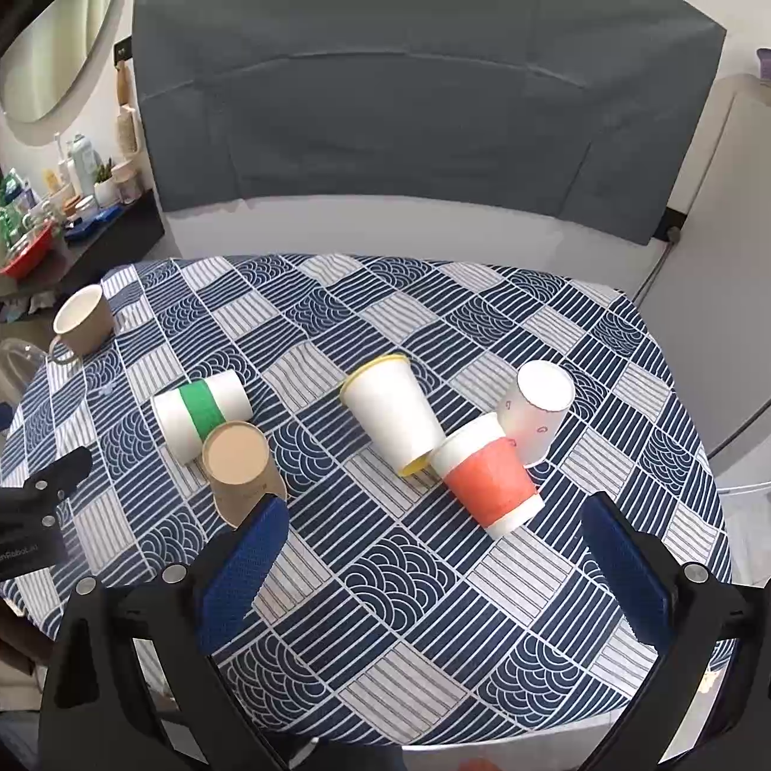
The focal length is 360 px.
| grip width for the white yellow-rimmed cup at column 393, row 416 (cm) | 6 |
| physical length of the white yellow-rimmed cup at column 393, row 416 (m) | 0.09 |
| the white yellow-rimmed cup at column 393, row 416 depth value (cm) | 30 |
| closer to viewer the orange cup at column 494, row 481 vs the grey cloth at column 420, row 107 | orange cup |
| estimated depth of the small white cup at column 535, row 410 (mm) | 283 |
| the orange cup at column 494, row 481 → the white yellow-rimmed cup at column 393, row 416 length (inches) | 4 |
